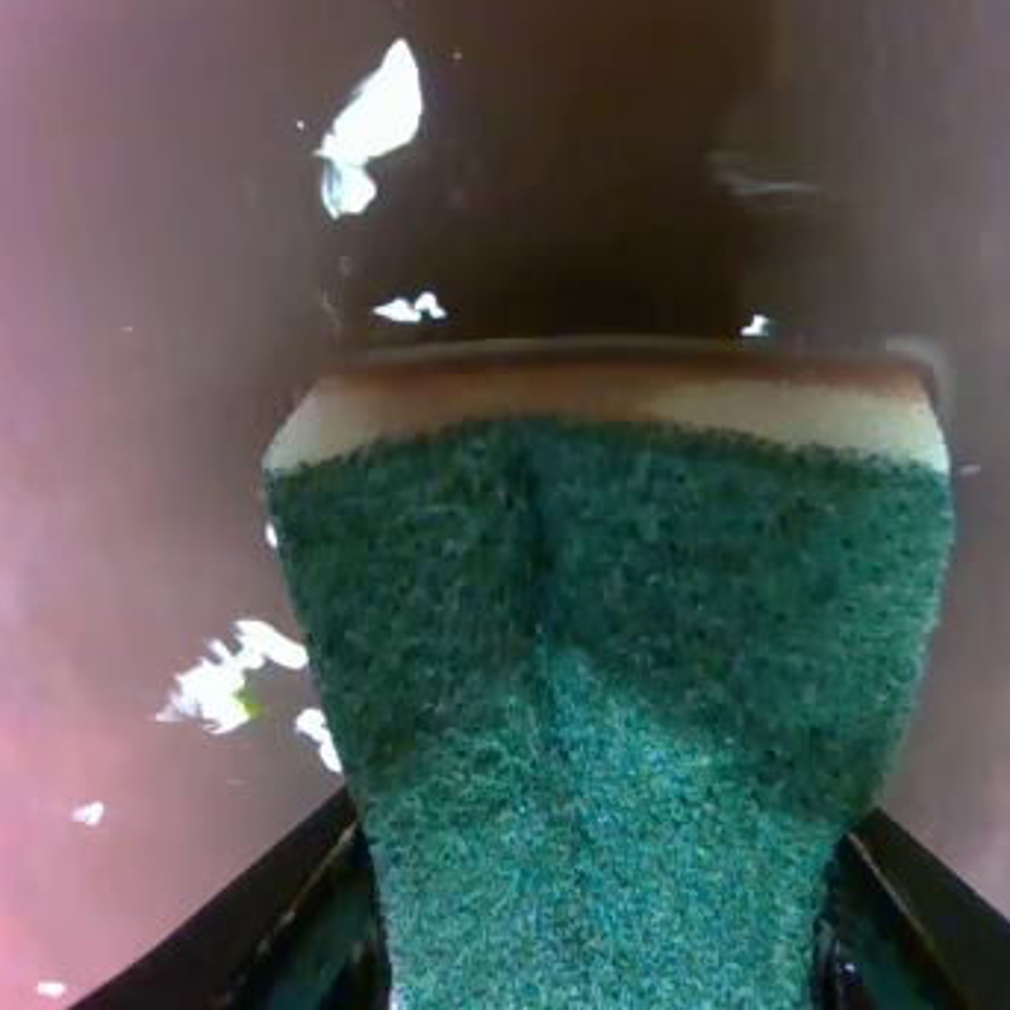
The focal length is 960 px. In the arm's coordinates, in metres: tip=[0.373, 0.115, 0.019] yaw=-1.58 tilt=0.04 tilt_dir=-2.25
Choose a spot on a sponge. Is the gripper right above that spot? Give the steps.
Sponge: pixel (613, 549)
Going straight down, the gripper lands at: (593, 826)
Offset right in the image ≈ 0.001 m
Offset up in the image ≈ 0.035 m
Image right, in the arm's axes = (cos(yaw), sin(yaw)) = (cos(-1.58), sin(-1.58)) = (-0.009, -1.000)
Image up, in the arm's axes = (-sin(yaw), cos(yaw)) = (1.000, -0.009)
Move = offset right × image right + offset up × image up = 0.001 × (-0.009, -1.000) + 0.035 × (1.000, -0.009) = (0.035, -0.001) m
Goal = tip + move = (0.373, 0.115) + (0.035, -0.001) = (0.408, 0.114) m
Distance to move = √(0.035² + (-0.001)²) = 0.035 m
Lined up (within 0.02 m)? 0.035 ≥ 0.02, so no
